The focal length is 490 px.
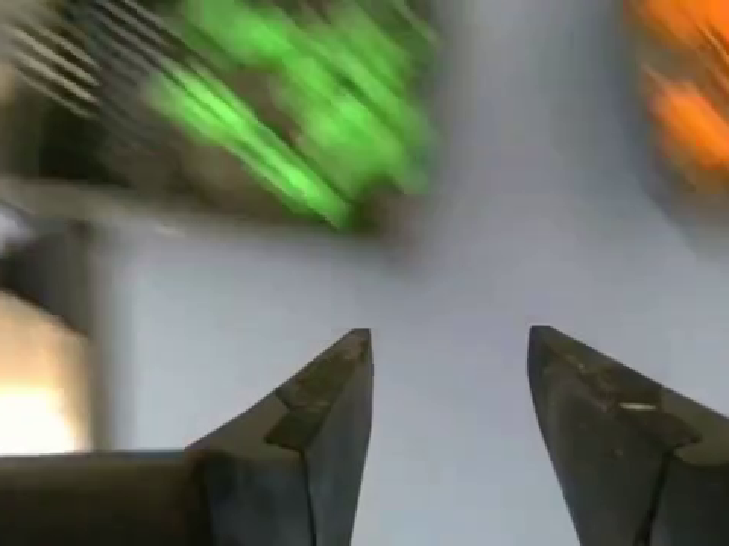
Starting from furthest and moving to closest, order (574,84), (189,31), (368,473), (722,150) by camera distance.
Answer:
(189,31), (368,473), (574,84), (722,150)

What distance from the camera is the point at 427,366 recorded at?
0.192 m

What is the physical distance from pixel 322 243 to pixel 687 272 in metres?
0.137

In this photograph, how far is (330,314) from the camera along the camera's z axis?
206 millimetres

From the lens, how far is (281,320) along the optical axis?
0.213 m

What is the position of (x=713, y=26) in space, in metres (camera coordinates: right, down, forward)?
(0.118, -0.084, 0.156)

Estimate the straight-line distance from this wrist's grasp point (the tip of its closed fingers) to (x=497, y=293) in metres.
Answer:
0.083

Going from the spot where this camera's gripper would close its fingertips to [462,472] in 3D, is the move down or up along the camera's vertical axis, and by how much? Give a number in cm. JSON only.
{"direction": "down", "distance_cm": 5.9}

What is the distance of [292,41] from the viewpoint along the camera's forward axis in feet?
0.676

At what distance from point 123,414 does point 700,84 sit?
0.898 ft

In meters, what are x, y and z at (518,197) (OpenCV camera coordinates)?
(0.058, -0.028, 0.181)

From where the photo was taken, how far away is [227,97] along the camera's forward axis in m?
0.217

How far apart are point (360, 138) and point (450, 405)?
0.364ft

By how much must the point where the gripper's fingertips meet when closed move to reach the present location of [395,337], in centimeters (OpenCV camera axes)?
(-0.6, 0.7, 8.9)

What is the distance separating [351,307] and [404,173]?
5.8 cm

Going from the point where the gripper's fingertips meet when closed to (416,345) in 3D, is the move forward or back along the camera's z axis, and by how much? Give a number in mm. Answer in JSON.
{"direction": "forward", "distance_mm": 86}

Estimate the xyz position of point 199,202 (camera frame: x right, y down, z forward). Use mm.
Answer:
(-72, -31, 223)

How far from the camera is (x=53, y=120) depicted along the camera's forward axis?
0.804ft

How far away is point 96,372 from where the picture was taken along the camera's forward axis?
0.245 meters

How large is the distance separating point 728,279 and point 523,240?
70mm

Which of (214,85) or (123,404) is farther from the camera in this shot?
(123,404)

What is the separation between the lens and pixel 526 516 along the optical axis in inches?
7.06

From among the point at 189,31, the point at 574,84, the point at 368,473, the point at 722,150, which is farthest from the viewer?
the point at 189,31

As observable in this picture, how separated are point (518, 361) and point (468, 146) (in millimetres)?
84

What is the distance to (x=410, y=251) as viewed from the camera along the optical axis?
0.195m

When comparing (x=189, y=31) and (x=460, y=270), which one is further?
(x=189, y=31)

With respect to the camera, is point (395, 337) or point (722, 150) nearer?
point (722, 150)
